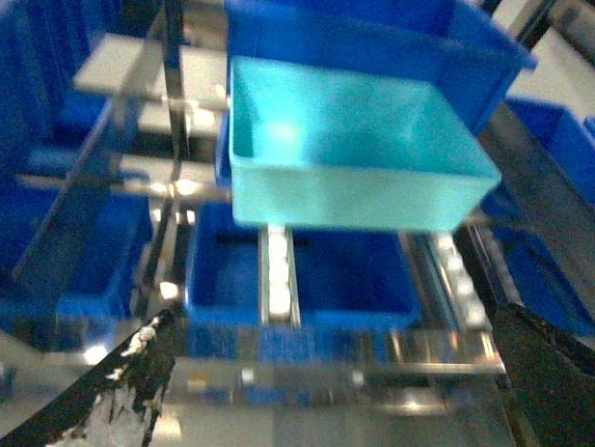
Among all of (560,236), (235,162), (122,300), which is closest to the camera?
(235,162)

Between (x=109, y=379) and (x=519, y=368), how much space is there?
9.0cm

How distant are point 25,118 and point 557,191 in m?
0.719

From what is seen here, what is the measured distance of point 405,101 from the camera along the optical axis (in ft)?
2.041

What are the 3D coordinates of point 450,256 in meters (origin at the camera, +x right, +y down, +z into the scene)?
(0.231, 0.050, 0.581)

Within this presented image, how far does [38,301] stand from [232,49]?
395 mm

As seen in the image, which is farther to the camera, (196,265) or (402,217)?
(196,265)

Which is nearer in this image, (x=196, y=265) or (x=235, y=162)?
(x=235, y=162)

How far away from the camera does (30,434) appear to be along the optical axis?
0.201 feet

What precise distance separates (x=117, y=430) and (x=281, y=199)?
14.54 inches

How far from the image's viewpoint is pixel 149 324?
8.6 cm

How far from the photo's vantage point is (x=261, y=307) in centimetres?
44.8

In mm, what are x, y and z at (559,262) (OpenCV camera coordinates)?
(370, 55, 539)

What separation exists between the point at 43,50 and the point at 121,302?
480 millimetres

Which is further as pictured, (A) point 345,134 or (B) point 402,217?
(A) point 345,134

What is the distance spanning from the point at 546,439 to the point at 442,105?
22.86 inches

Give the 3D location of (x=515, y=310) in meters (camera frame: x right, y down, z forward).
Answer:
(0.053, 0.021, 0.093)

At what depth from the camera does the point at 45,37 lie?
17.36 inches

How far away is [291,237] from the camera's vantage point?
486mm

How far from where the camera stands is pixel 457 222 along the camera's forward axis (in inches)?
19.52

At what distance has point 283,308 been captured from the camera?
18.02 inches

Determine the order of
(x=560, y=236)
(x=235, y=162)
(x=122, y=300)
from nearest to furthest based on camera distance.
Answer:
(x=235, y=162)
(x=560, y=236)
(x=122, y=300)

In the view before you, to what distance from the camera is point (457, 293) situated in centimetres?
52.5
